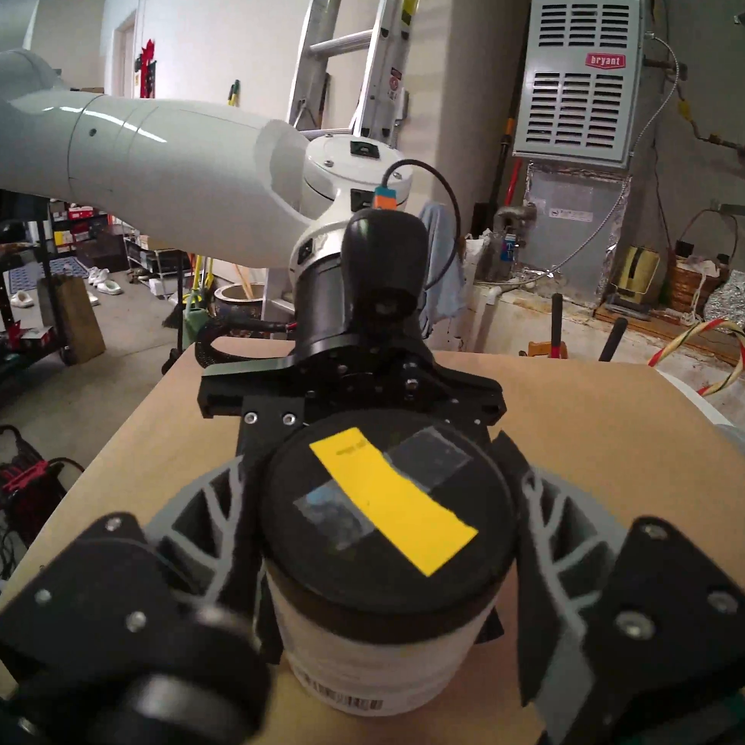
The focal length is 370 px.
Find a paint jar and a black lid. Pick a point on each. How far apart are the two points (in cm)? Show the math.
Paint jar: at (379, 634), depth: about 7.2 cm
Black lid: at (362, 592), depth: about 7.0 cm
Offset in the image plane: about 1.2 cm
Depth offset = 7.2 - 7.0 = 0.2 cm
Total distance = sqrt(offset in the image plane^2 + depth offset^2) = sqrt(1.2^2 + 0.2^2) = 1.2 cm
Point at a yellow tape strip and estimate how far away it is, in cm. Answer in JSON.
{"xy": [420, 526], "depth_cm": 8.3}
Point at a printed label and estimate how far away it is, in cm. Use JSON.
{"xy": [593, 60], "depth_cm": 89.5}
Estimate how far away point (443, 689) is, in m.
0.117
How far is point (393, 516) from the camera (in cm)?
8.4
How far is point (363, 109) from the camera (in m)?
1.030
